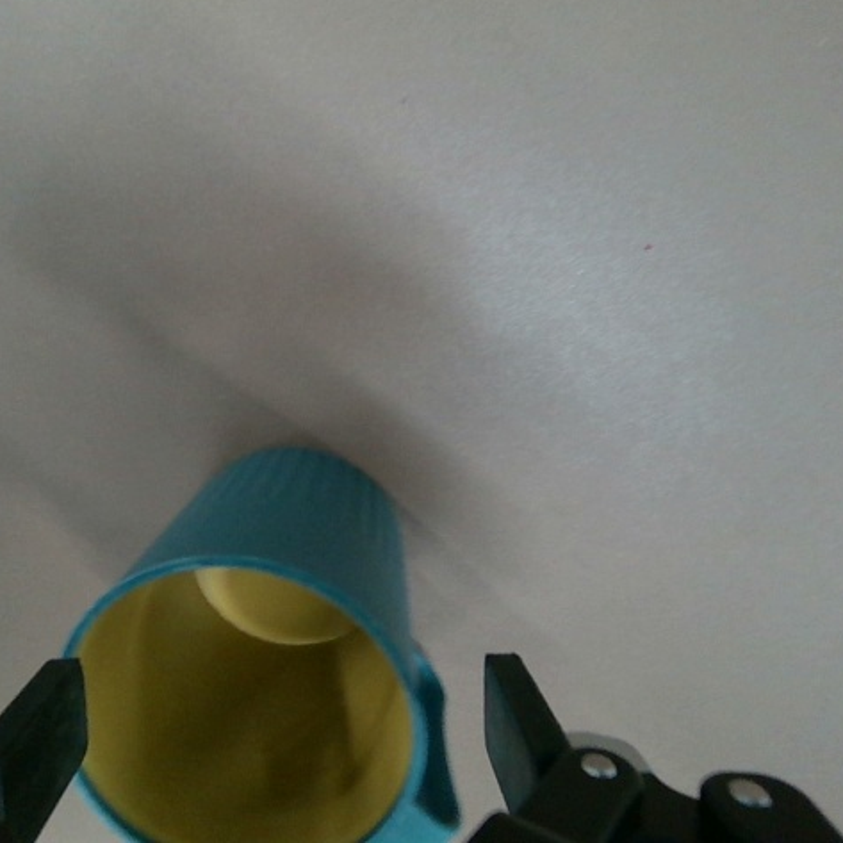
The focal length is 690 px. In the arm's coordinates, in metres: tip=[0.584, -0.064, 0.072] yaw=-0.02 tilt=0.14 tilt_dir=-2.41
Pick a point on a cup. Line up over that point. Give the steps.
Cup: at (268, 699)
Spot straight below the gripper: (316, 555)
Offset right in the image ≈ -0.012 m
Offset up in the image ≈ -0.035 m
Image right, in the arm's axes = (cos(yaw), sin(yaw)) = (cos(-0.02), sin(-0.02)) = (1.000, -0.020)
Image up, in the arm's axes = (-sin(yaw), cos(yaw)) = (0.020, 1.000)
Move = offset right * image right + offset up * image up = -0.012 * (1.000, -0.020) + (-0.035) * (0.020, 1.000) = (-0.013, -0.035) m
Goal = tip + move = (0.584, -0.064) + (-0.013, -0.035) = (0.571, -0.099) m
Length of the move = sqrt((-0.013)^2 + (-0.035)^2) = 0.037 m
Lined up before moving (within 0.02 m)? 0.037 >= 0.02, so no
